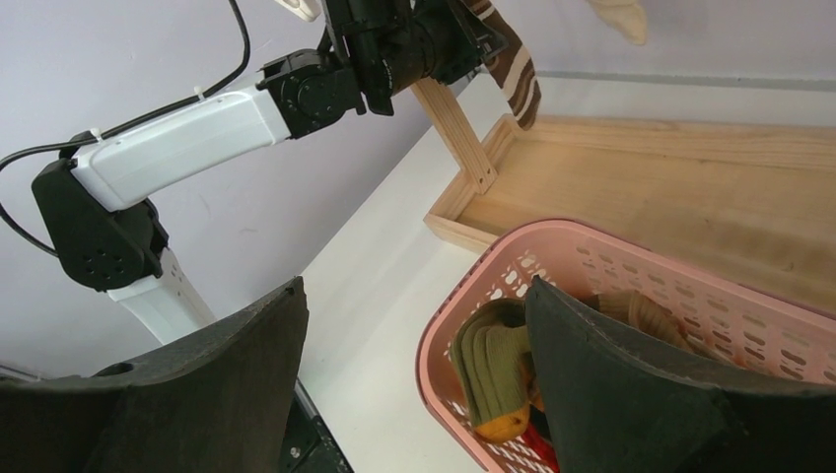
- Which way in the image, up or down, should the robot move the basket at 773,337 to put it at the brown striped sock at 509,66?
- up
- To reach the brown striped sock at 509,66, does the basket at 773,337 need to go left or right, judging by the image?
- left
- In camera depth, does carrying the basket at 773,337 to the brown striped sock at 509,66 take it farther from the lens or closer to the lens?
- farther
